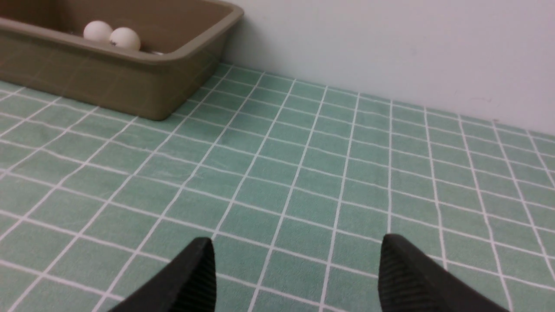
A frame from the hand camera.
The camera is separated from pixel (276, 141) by 45cm.
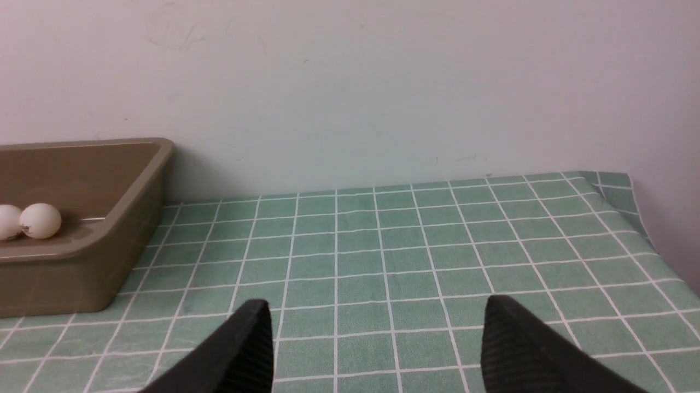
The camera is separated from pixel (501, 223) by 54cm.
